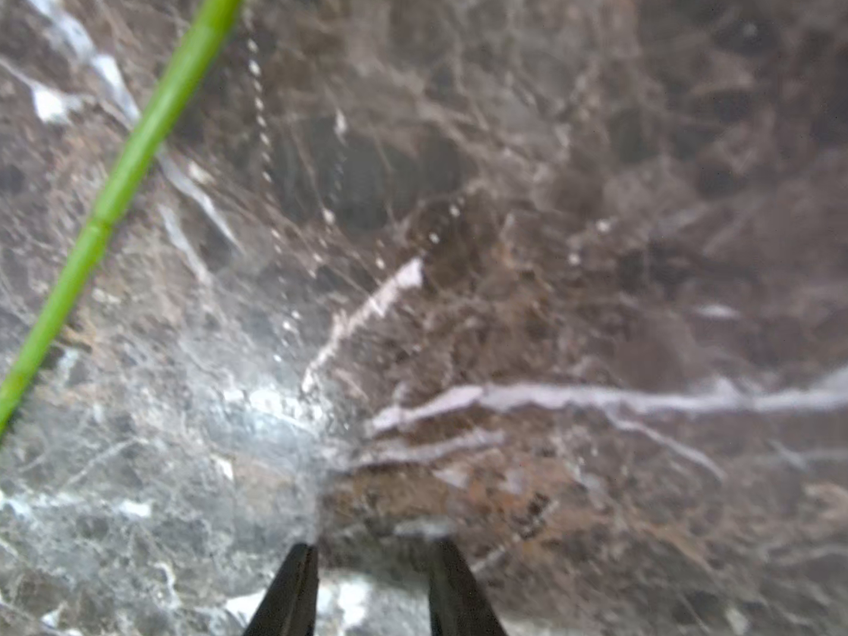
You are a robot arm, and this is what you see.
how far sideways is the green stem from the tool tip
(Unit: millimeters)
34 left
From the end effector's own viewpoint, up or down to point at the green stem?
up
